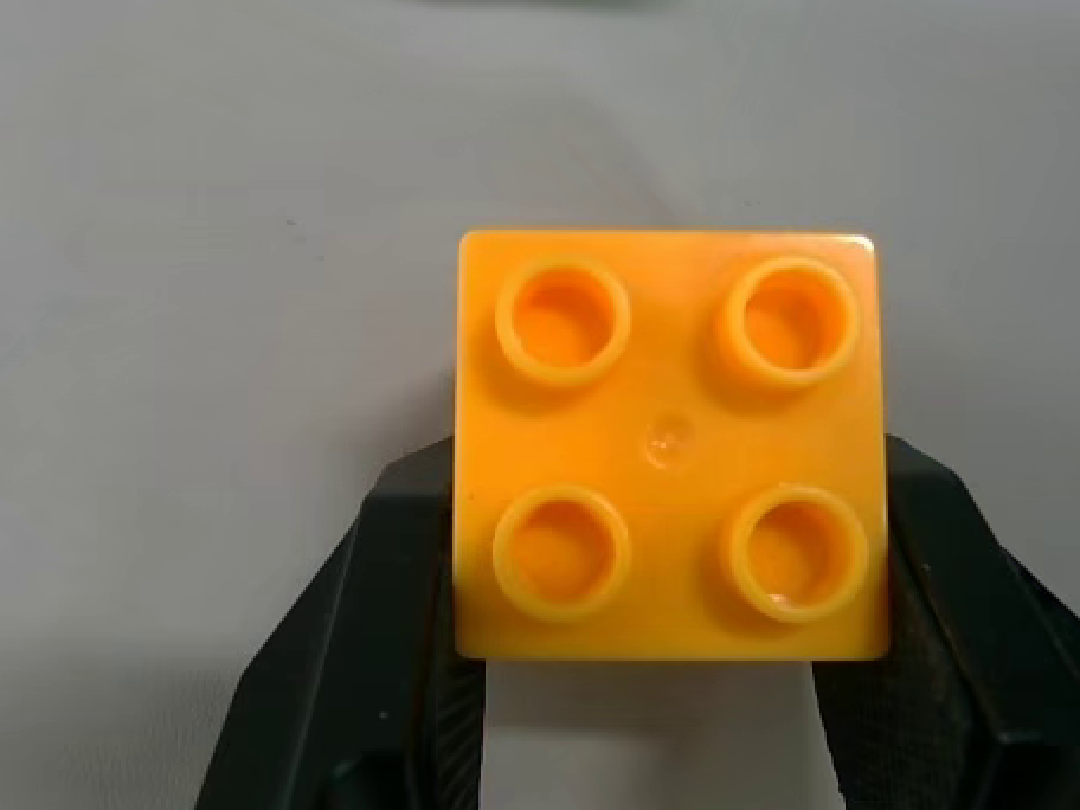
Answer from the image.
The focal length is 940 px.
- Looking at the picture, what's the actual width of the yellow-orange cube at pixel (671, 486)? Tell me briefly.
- Edge to edge, the yellow-orange cube at pixel (671, 486) spans 3.3 cm.
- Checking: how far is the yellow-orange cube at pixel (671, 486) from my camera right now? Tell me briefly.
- In camera coordinates, the yellow-orange cube at pixel (671, 486) has a depth of 7.3 cm.
